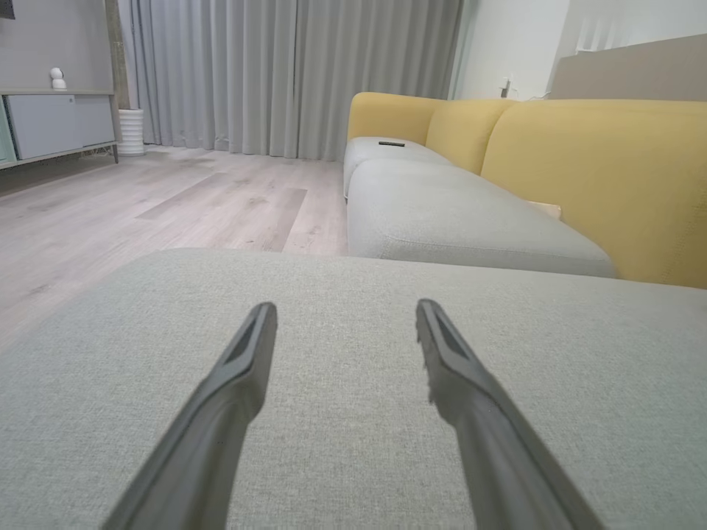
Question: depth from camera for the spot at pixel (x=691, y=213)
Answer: 0.69 m

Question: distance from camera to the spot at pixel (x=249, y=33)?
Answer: 3.35 m

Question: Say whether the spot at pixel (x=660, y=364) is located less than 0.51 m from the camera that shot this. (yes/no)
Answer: yes

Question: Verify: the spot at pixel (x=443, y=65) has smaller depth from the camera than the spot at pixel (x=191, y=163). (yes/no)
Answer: no

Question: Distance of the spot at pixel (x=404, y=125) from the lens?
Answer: 2.85 m

